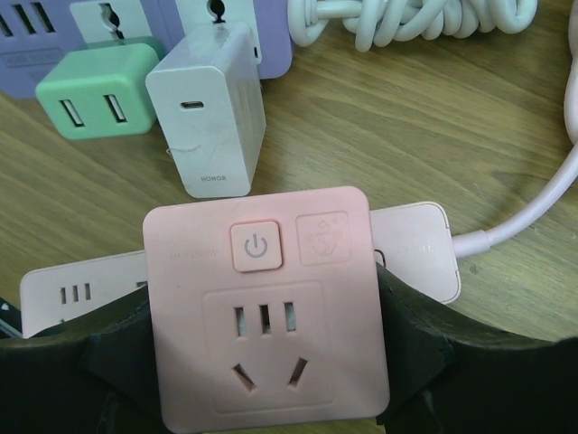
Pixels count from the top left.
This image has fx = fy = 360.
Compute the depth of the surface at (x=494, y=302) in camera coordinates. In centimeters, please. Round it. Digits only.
16
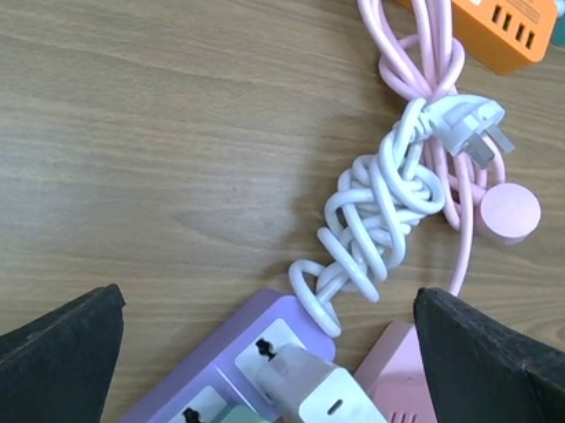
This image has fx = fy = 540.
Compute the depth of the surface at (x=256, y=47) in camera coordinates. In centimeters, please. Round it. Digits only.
31
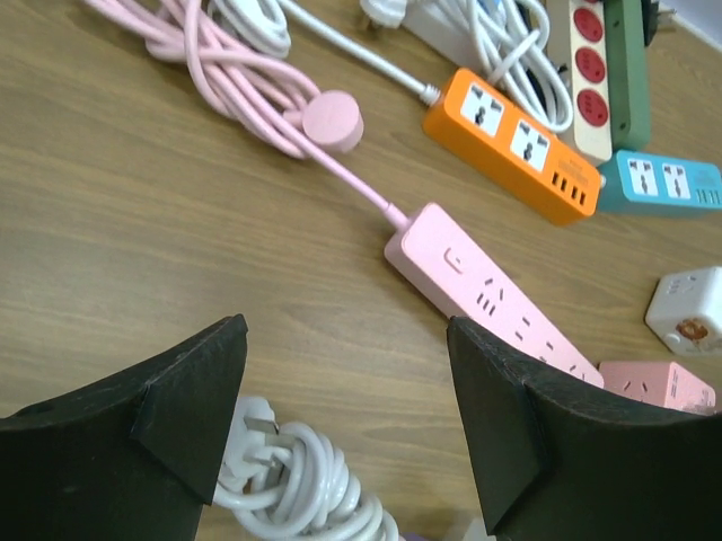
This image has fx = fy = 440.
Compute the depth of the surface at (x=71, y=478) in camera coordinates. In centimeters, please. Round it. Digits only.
6
